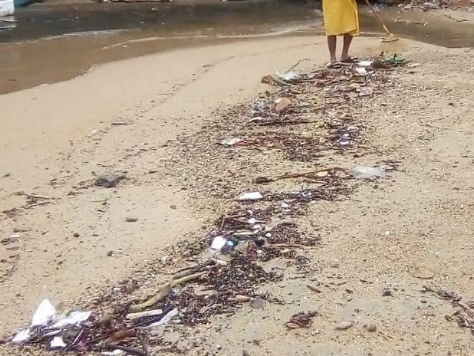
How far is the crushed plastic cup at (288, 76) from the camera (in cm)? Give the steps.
Edges: (275, 79), (298, 73)
Real size ≈ 26.9 cm
Size in the image = √((298 − 275)² + (79 − 73)²) = 24 px
Focal length ≈ 750 px
Distance from the camera = focal length × real size / size in the image = 750 × 26.9 / 24 = 840.6 cm
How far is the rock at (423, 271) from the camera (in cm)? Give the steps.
Edges: (409, 272), (434, 272)
Real size ≈ 12.3 cm
Size in the image = 434 − 409 = 25 px
Distance from the camera = focal length × real size / size in the image = 750 × 12.3 / 25 = 369.0 cm
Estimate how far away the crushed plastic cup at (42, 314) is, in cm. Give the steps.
Edges: (49, 300), (31, 326)
Real size ≈ 15.9 cm
Size in the image = √((49 − 31)² + (326 − 300)²) = 32 px
Distance from the camera = focal length × real size / size in the image = 750 × 15.9 / 32 = 372.7 cm
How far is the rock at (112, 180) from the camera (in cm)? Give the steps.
Edges: (94, 181), (126, 178)
Real size ≈ 23.8 cm
Size in the image = √((126 − 94)² + (181 − 178)²) = 32 px
Distance from the camera = focal length × real size / size in the image = 750 × 23.8 / 32 = 557.8 cm
